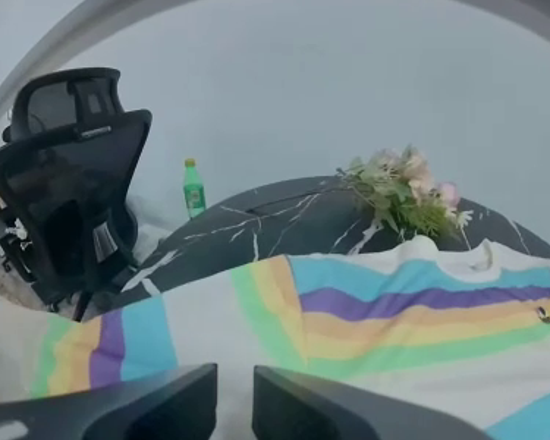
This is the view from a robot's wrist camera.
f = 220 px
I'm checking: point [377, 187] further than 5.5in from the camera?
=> yes
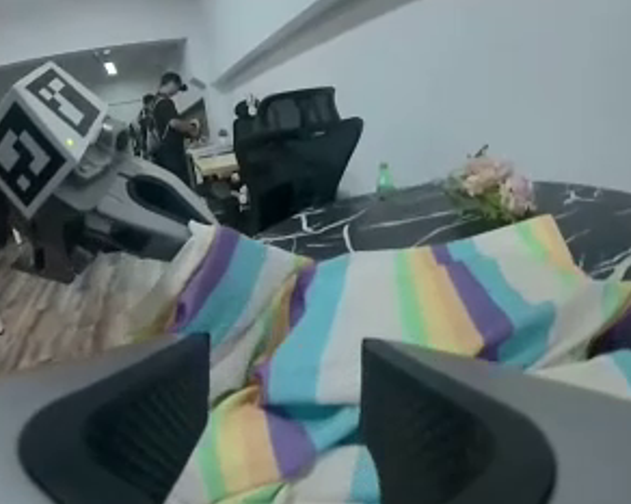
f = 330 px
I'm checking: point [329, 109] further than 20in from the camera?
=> yes
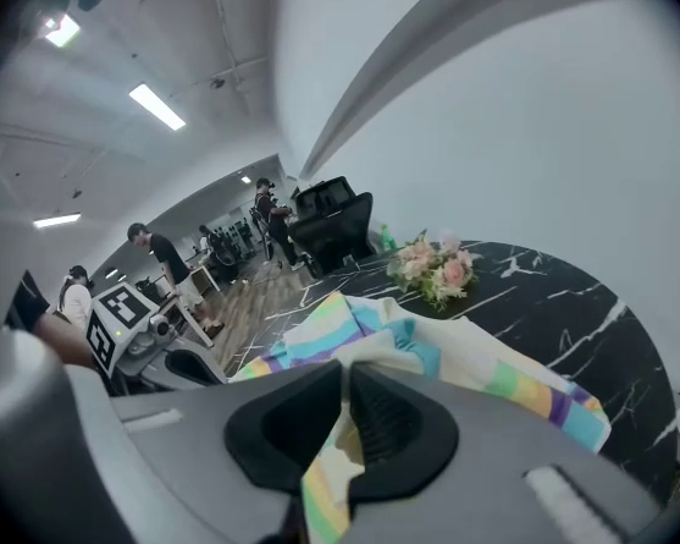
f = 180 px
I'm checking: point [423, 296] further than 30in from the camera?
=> no
